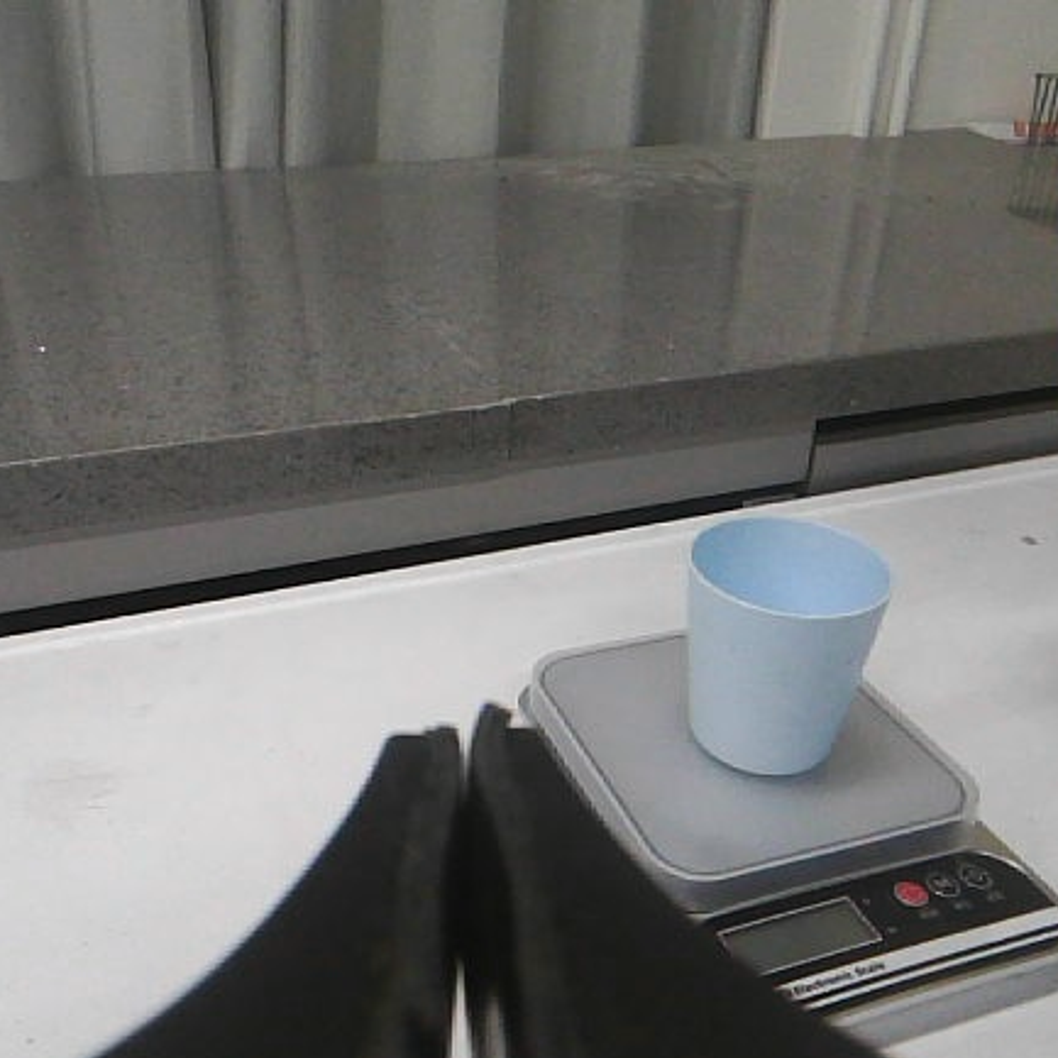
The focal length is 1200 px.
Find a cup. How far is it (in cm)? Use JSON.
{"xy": [788, 592], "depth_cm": 48.9}
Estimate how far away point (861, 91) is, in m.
1.32
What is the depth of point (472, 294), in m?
0.82
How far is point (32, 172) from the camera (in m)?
1.10
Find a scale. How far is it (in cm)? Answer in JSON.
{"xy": [853, 878], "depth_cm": 44.8}
